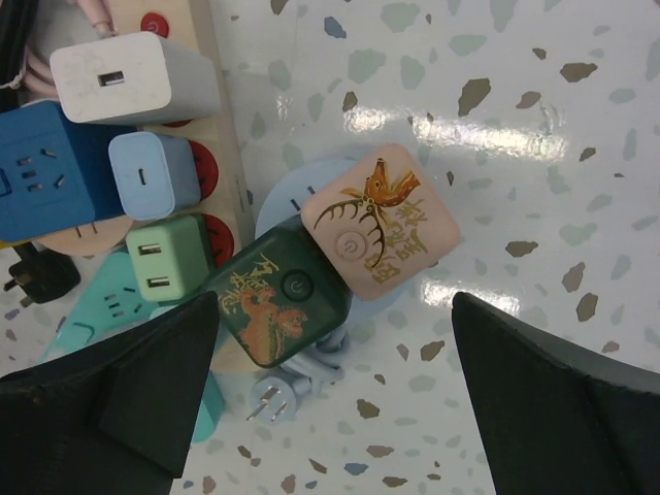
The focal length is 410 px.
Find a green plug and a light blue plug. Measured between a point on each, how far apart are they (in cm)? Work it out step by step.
Green plug: pixel (170, 259), depth ≈ 20.9 cm
Light blue plug: pixel (155, 174), depth ≈ 20.0 cm
Offset in the image plane ≈ 4.2 cm
Depth offset = 20.9 - 20.0 = 0.9 cm
Straight-line distance = √(offset in the image plane² + depth offset²) = √(4.2² + 0.9²) = 4.3 cm
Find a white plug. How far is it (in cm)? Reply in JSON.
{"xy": [134, 77], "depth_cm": 17.5}
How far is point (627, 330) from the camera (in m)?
0.267
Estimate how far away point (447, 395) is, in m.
0.297
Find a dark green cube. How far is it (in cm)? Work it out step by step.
Location: (273, 299)
Edges: (229, 331), (328, 261)
Size in the image = √((328 - 229)² + (331 - 261)²) = 121 px
True size ≈ 5.9 cm
Distance from the camera = focal length · true size / size in the image = 410 · 5.9 / 121 = 20.0 cm
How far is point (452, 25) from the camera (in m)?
0.232
